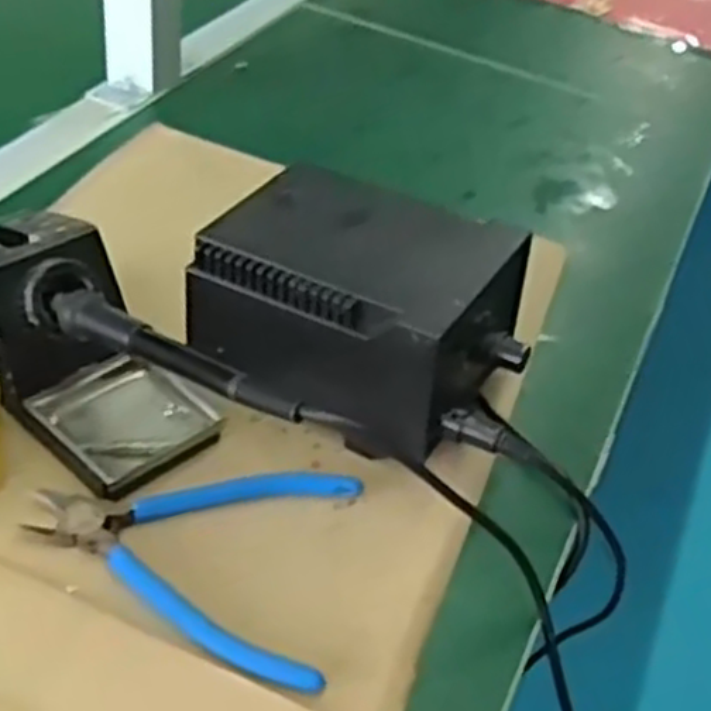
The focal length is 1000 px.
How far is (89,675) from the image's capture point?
384mm

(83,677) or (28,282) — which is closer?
(83,677)

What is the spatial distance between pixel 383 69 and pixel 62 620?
2.018ft

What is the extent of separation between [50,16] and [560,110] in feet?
2.178

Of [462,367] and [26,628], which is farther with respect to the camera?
[462,367]

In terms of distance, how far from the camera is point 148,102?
2.508ft

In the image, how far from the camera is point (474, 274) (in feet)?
1.562

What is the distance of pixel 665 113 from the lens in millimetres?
871

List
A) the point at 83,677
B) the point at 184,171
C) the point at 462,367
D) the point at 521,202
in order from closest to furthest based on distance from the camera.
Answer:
the point at 83,677 → the point at 462,367 → the point at 184,171 → the point at 521,202

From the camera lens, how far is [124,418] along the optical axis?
48.9cm

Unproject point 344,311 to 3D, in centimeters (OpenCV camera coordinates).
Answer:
(-0.5, -2.0, 46.2)

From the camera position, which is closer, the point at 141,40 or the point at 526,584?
the point at 526,584

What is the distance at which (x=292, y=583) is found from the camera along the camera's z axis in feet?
1.461

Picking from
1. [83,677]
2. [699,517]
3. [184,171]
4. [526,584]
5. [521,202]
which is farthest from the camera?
[699,517]

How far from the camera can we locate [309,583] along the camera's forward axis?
1.457 ft

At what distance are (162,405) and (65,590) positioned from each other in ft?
0.370

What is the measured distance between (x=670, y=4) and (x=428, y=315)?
823 millimetres

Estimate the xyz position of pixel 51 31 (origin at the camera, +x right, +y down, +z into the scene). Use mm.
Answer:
(-361, -384, 1210)

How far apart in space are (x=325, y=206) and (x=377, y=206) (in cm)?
2.9

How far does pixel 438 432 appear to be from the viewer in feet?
1.571

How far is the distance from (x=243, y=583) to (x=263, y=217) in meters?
0.181

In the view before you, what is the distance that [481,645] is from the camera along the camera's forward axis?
0.434 metres

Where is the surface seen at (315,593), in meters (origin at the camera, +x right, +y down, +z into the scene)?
(-0.018, 0.106, 0.439)
